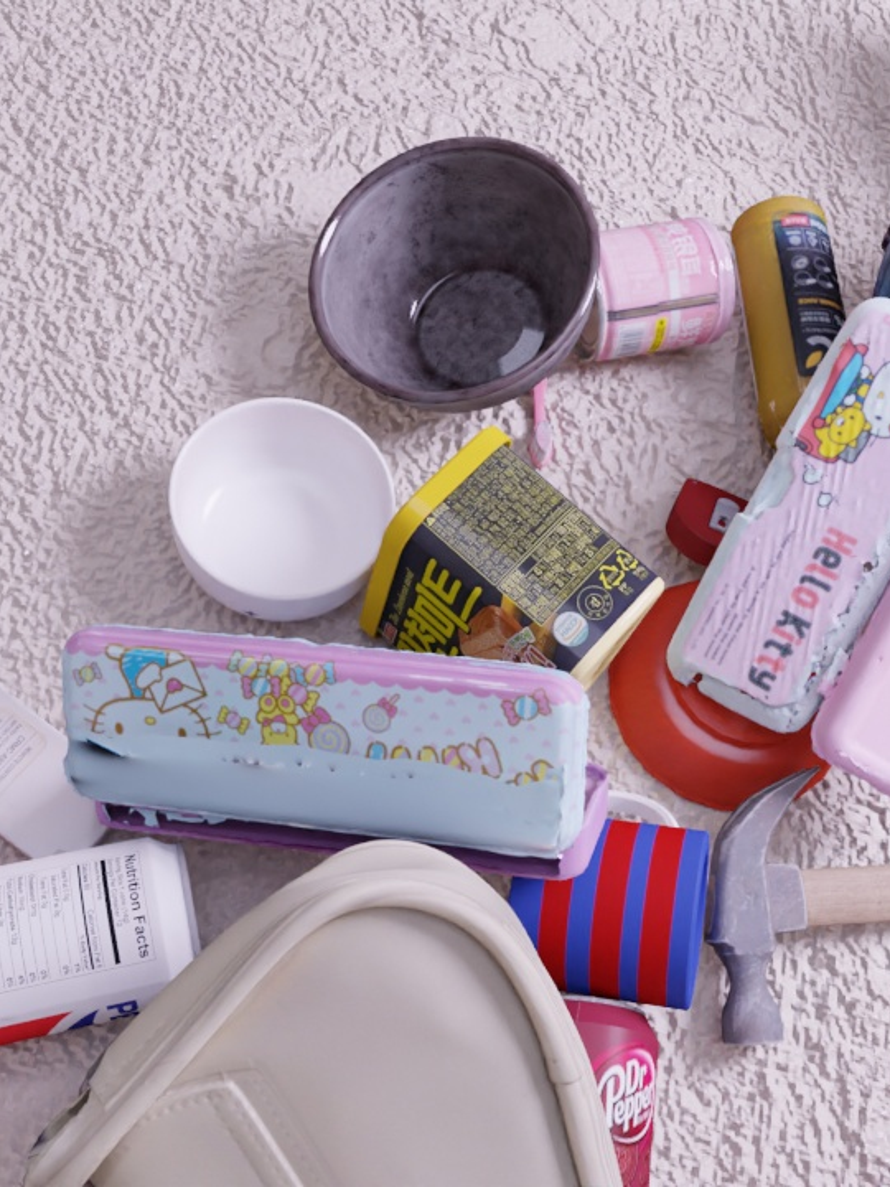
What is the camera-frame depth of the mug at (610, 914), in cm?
65.8
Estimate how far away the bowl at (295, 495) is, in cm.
71.4
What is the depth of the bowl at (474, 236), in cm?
75.9
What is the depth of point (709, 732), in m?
0.711
